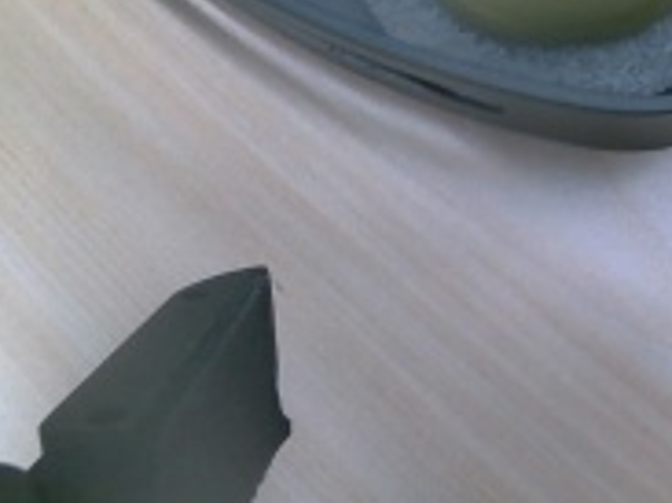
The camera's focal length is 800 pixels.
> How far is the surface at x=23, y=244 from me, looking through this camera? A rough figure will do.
0.20 m.
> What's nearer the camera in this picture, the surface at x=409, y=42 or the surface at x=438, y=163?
The surface at x=409, y=42.
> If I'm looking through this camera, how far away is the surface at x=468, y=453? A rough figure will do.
0.17 m.
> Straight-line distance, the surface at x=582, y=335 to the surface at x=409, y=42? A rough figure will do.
0.07 m.
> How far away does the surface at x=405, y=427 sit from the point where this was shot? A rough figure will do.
0.17 m.
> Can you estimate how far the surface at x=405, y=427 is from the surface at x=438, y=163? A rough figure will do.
0.06 m.
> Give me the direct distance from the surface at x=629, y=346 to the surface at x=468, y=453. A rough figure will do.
0.04 m.
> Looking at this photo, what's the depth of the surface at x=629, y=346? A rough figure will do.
0.16 m.
